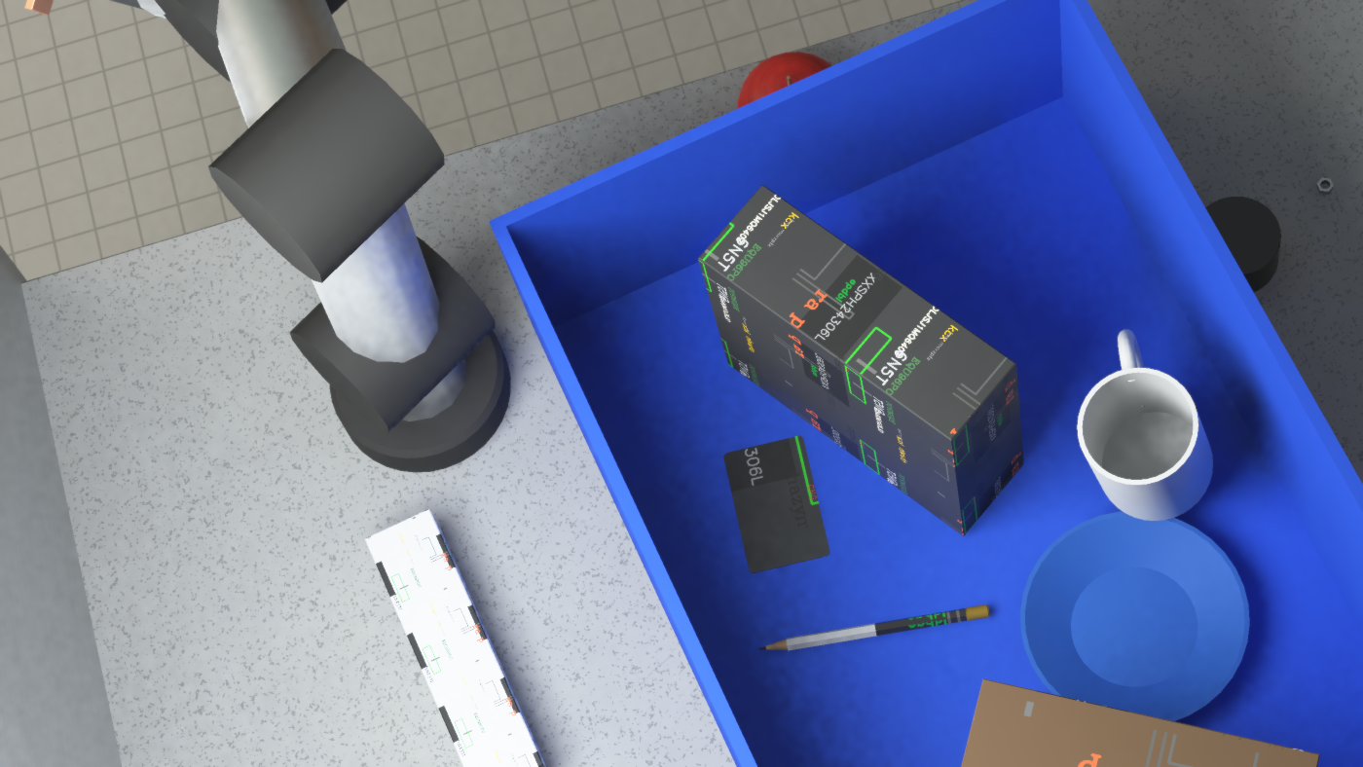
The z-distance from the camera to pixel (847, 524) is 2.15 m.
The distance separating the mug at (1145, 439) and pixel (1229, 426) is roughly 0.07 m.
The vector from the pencil at (880, 628) to the box at (865, 359) has a length of 0.20 m.
The range from the camera to the mug at (1145, 439) is 2.11 m.
A straight line from pixel (1078, 158) to the card at (776, 504) would be 0.32 m long.
